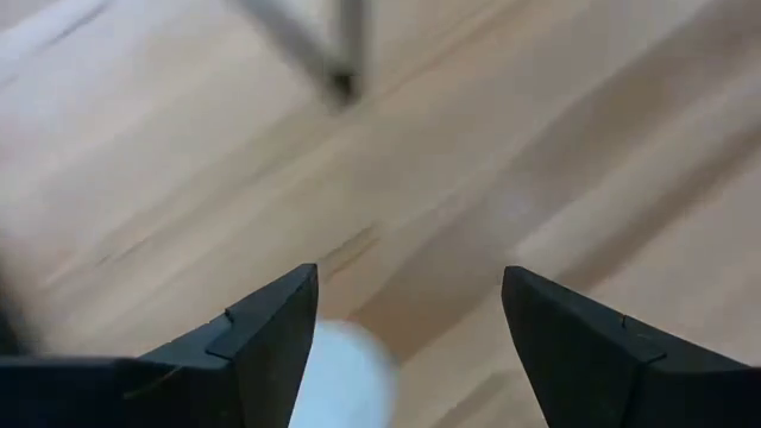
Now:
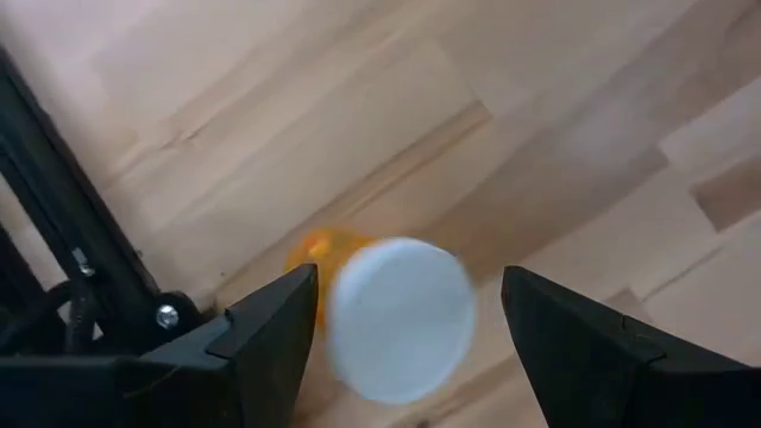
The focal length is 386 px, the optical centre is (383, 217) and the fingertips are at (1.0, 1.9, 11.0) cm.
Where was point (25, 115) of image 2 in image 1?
out of view
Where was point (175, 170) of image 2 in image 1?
[104, 285]
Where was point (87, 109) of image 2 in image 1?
[25, 233]
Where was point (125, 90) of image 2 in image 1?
[63, 214]
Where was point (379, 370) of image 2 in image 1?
out of view
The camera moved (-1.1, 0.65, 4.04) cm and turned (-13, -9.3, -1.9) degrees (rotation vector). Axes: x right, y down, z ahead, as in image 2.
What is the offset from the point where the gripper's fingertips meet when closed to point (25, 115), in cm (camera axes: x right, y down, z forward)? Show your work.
Same point in image 1: out of view, so can't triangulate
Depth: about 19.9 cm
Right of the camera: about -18.7 cm
Down from the camera: about -5.3 cm
From the fingertips = (right, down, depth) - fingertips = (-18.7, -5.3, 19.9) - (1.0, 1.9, 11.0) = (-19.7, -7.2, 8.9) cm
Is that point where the fingertips would close? no
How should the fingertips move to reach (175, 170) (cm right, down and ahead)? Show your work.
Same point in image 1: (104, 285)
Lens distortion: small, but the shift is too small to rely on once the turn is undone
Depth: about 20.1 cm
Right of the camera = (x - centre x) * depth / focal length = (175 - 383) * 20.1 / 386 = -10.8 cm
Down from the camera = (y - centre y) * depth / focal length = (170 - 217) * 20.1 / 386 = -2.4 cm
From the fingertips = (right, down, depth) - fingertips = (-10.8, -2.4, 20.1) - (1.0, 1.9, 11.0) = (-11.8, -4.3, 9.1) cm
Is that point where the fingertips would close? no
